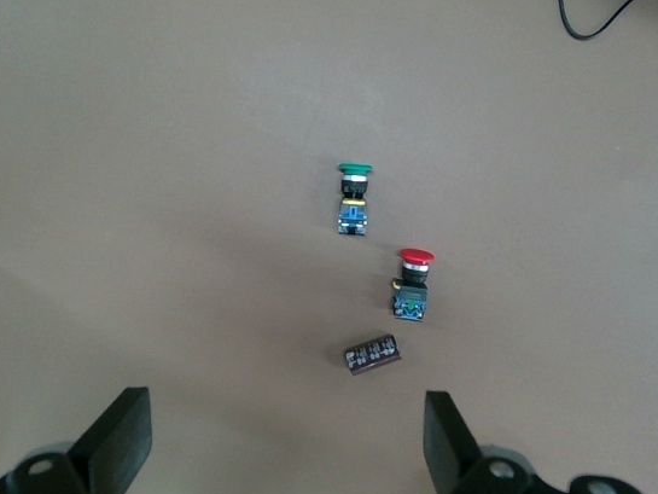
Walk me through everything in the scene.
Two push-button switches, one with a green cap and one with a red cap, lie on a plain grey-beige surface, with a dark cylindrical part with white printing just below them. Two black gripper fingers reach in from the bottom corners. A bit of black cable shows at the top right.
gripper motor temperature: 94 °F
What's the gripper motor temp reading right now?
The gripper motor is reading 94 °F.
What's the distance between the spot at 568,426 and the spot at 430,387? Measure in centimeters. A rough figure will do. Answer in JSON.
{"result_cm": 18}
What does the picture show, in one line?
A gripper's view of a plain surface with two push-button switches and a small dark printed cylinder lying on it.
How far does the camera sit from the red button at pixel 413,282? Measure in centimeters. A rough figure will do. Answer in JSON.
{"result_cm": 54}
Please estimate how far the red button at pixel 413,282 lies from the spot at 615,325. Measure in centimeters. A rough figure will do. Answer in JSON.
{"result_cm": 25}
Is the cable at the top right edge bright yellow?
No, it's black.
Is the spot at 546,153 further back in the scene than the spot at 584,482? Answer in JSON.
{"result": true}
